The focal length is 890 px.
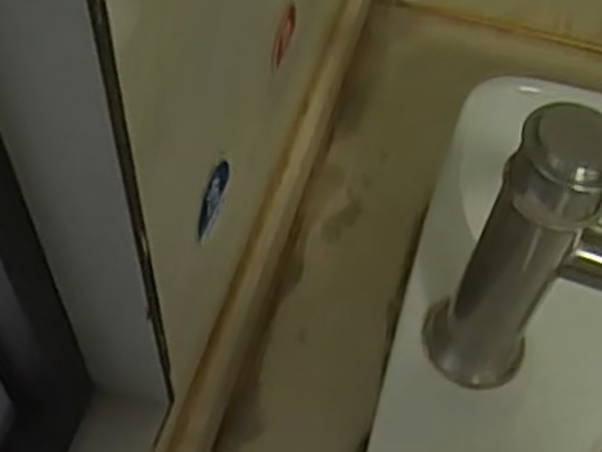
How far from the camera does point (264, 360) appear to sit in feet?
2.14

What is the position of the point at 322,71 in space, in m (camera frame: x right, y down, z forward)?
(0.018, -0.130, 0.746)

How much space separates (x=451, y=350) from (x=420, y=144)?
30.1cm

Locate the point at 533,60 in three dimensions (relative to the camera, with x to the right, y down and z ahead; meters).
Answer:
(0.233, -0.166, 0.877)

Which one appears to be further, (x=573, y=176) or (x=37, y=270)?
(x=37, y=270)

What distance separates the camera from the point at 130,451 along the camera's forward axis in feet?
1.67

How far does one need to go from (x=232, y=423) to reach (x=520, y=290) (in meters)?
0.27

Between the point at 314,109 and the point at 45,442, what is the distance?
13.75 inches

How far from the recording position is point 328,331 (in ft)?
2.18

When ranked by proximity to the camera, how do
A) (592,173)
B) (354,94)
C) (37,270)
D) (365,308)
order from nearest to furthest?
(592,173) → (37,270) → (365,308) → (354,94)

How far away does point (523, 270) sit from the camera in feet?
1.39

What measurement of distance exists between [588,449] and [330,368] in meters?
0.19

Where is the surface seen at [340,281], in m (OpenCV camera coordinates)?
(0.031, 0.043, 0.696)

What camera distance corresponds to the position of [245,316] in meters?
0.62

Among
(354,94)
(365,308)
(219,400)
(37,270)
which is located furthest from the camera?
(354,94)

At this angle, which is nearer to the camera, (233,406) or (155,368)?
(155,368)

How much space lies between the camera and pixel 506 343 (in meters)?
0.50

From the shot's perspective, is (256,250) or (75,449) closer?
(75,449)

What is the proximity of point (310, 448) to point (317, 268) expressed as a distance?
0.488 feet

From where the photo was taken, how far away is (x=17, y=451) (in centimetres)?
48.7

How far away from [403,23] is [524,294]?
0.49 metres

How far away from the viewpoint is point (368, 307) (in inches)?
26.59

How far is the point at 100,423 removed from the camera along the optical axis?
1.692 ft
